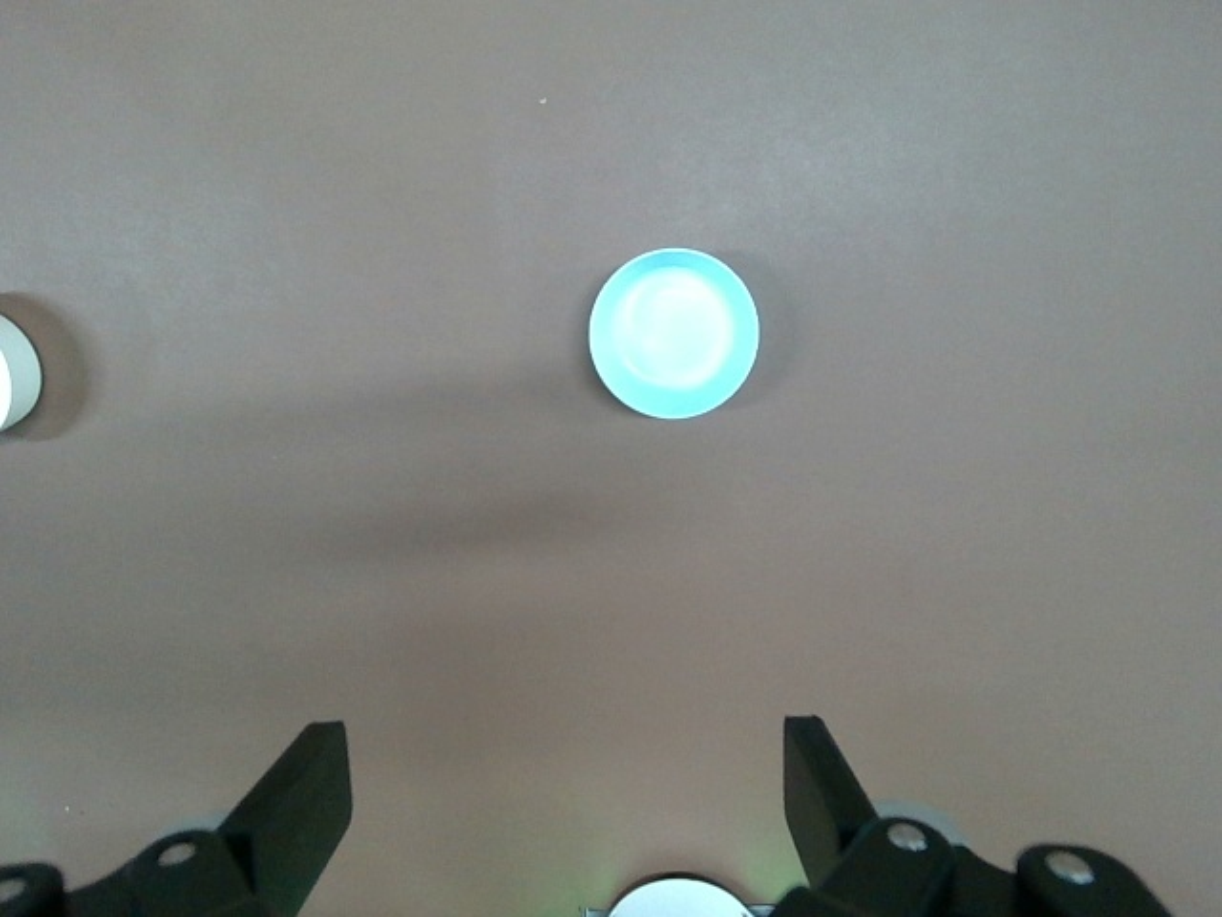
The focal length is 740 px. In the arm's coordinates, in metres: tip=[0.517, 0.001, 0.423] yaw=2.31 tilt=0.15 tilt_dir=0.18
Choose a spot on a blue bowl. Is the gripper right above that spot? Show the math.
Blue bowl: pixel (673, 319)
Going straight down, the gripper lands at: (639, 407)
Offset right in the image ~ 0.025 m
Offset up in the image ~ 0.065 m
Image right, in the arm's axes = (cos(yaw), sin(yaw)) = (cos(2.31), sin(2.31)) = (-0.674, 0.739)
Image up, in the arm's axes = (-sin(yaw), cos(yaw)) = (-0.739, -0.674)
Move = offset right * image right + offset up * image up = 0.025 * (-0.674, 0.739) + 0.065 * (-0.739, -0.674) = (-0.065, -0.025) m
New position = tip + move = (0.517, 0.001) + (-0.065, -0.025) = (0.452, -0.024) m
Distance to move = sqrt((-0.065)**2 + (-0.025)**2) = 0.070 m
Lined up (within 0.02 m)? 0.070 >= 0.02, so no
